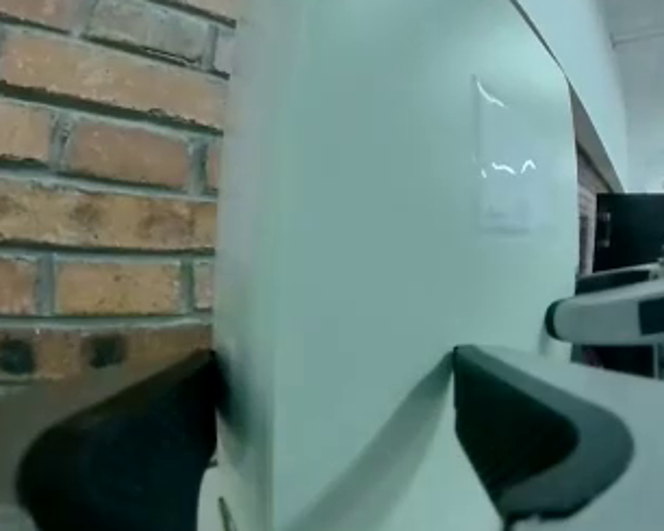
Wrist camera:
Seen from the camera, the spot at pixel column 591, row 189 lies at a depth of 1576 mm.
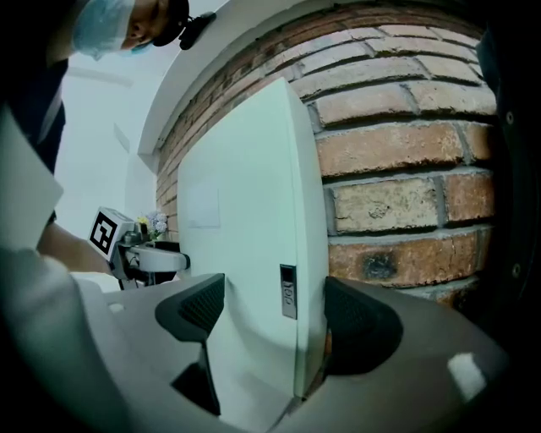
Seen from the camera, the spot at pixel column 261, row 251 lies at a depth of 76 mm.
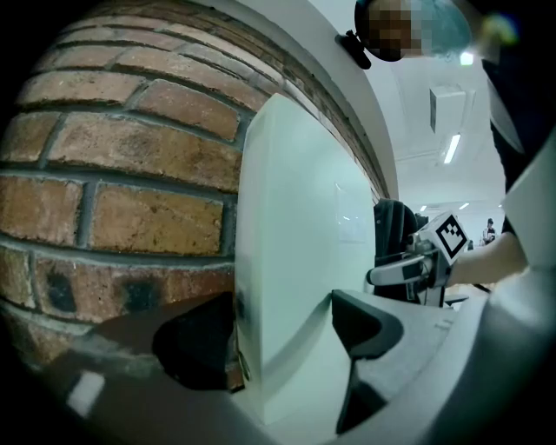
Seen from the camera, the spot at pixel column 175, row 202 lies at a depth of 85 mm.
